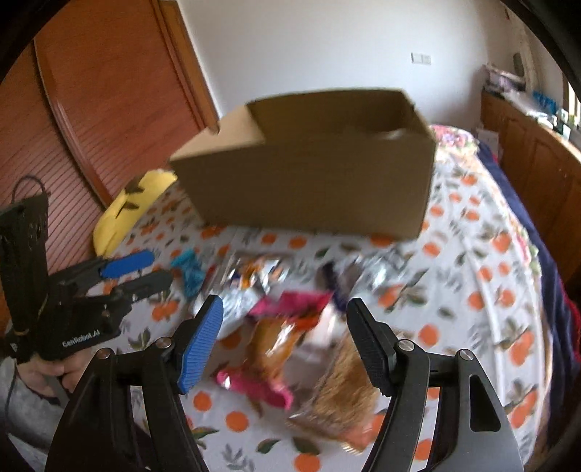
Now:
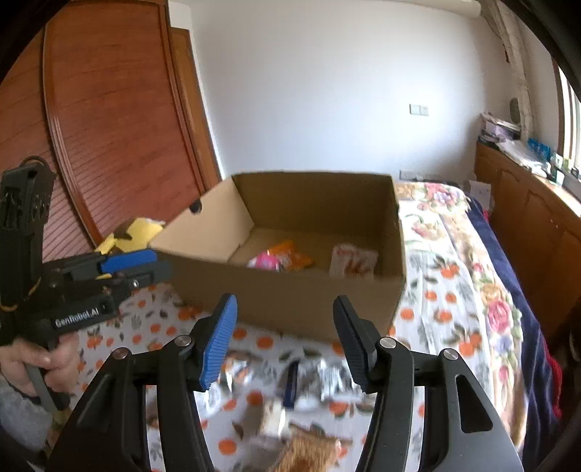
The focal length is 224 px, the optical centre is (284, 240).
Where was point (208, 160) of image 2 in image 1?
[210, 119]
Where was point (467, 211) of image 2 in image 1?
[476, 152]
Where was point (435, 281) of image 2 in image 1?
[457, 186]
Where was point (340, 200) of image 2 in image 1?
[356, 115]
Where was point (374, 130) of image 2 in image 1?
[377, 78]
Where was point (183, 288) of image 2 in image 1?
[206, 201]
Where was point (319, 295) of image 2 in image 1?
[356, 162]
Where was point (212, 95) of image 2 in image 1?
[208, 57]
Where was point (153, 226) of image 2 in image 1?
[164, 174]
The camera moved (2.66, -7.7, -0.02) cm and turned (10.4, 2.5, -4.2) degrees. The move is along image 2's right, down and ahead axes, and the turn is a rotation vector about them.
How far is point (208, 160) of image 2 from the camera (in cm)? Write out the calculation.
Same point in image 1: (210, 119)
Lens distortion: too large to triangulate
Depth: about 198.6 cm
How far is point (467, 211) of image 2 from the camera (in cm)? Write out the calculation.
Same point in image 1: (476, 152)
Lens distortion: too large to triangulate
Depth: about 82.0 cm
